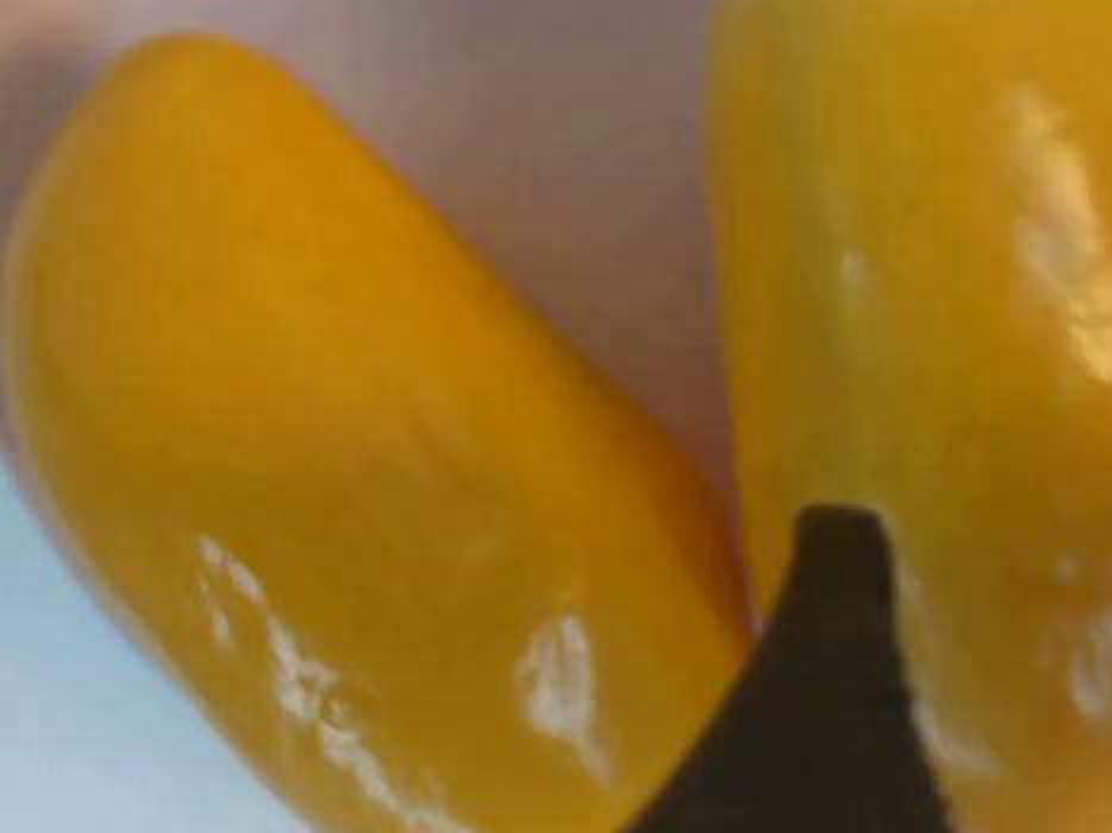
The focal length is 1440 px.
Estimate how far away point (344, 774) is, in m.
0.172
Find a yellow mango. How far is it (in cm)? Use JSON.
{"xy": [425, 567], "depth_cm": 16.4}
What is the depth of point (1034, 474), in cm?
13.7
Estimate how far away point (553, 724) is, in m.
0.171
